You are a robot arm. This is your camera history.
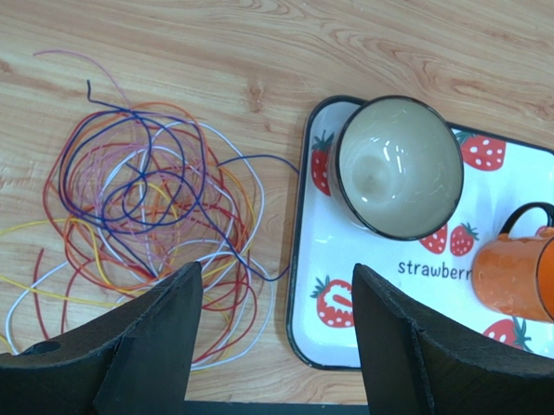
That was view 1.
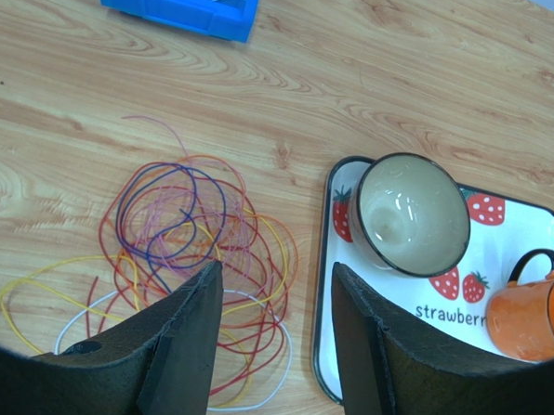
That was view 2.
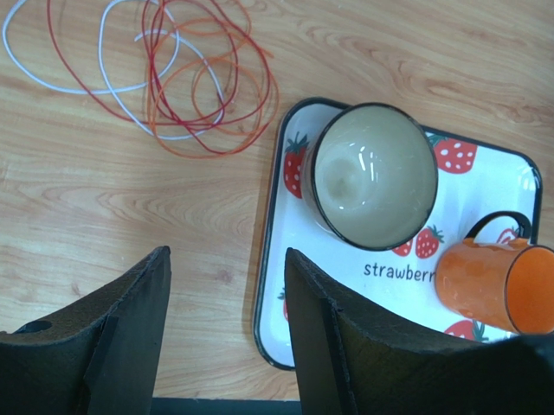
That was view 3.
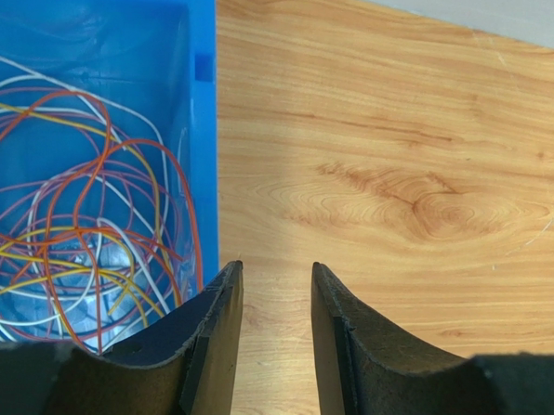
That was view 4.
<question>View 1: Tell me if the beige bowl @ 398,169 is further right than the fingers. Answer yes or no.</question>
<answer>Yes.</answer>
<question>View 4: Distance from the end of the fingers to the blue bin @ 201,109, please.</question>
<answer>7.2 cm.</answer>
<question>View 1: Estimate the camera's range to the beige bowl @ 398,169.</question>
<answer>40.2 cm.</answer>
